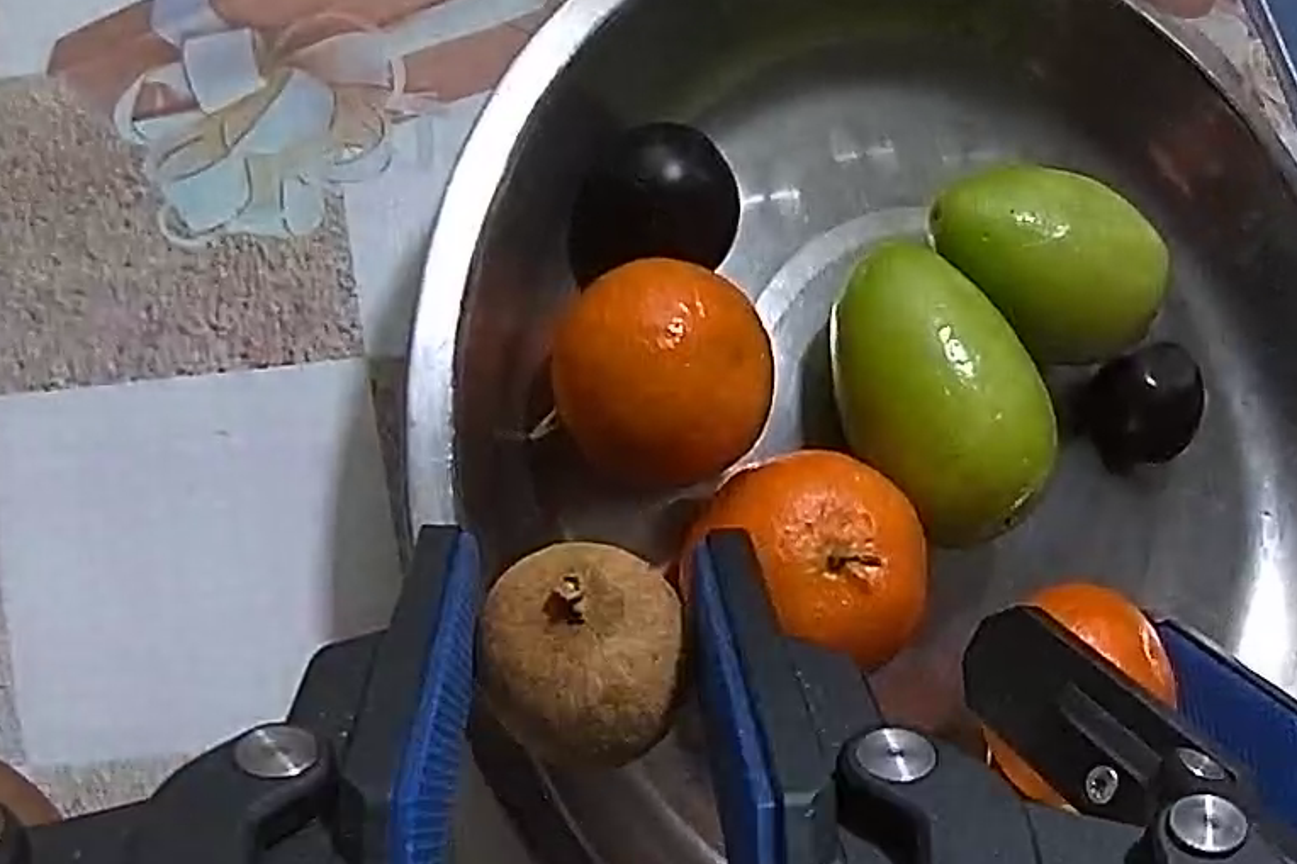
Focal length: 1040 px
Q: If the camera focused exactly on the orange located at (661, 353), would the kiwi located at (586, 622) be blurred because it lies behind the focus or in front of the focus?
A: in front of the focus
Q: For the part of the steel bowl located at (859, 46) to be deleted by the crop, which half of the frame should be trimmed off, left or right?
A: right
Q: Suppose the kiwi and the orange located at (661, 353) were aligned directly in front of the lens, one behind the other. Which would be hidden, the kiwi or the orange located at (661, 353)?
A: the orange
